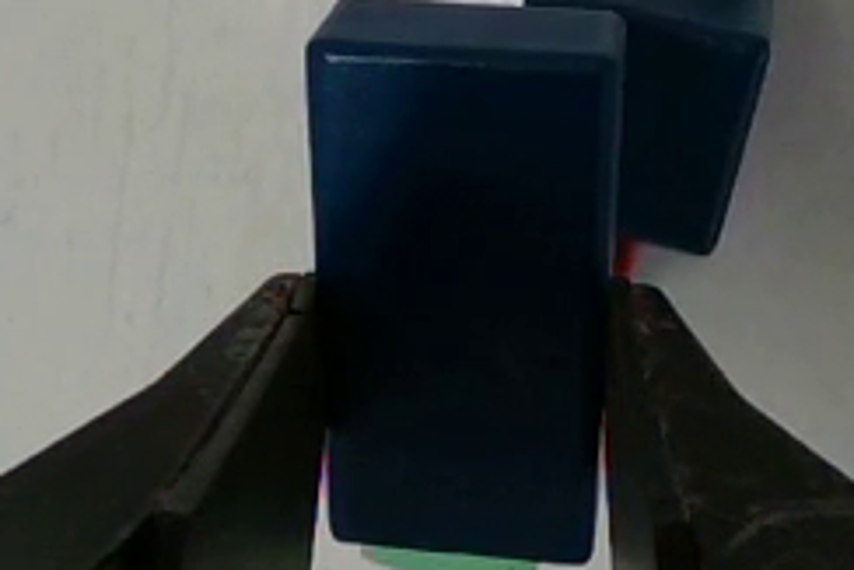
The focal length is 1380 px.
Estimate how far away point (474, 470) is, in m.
0.147
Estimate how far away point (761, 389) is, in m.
0.244
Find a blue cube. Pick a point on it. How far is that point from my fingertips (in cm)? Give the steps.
Where the fingertips would meet: pixel (466, 315), depth ≈ 14.9 cm
Blue cube: pixel (460, 120), depth ≈ 13.0 cm
Forward = object depth - fingertip depth = 13.0 - 14.9 = -1.9 cm
Right of the fingertips ≈ 0.0 cm
Down from the fingertips ≈ -2.0 cm
Distance = √(forward² + right² + down²) = √((-1.9)² + 0.0² + (-2.0)²) = 2.8 cm
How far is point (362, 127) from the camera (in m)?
0.132
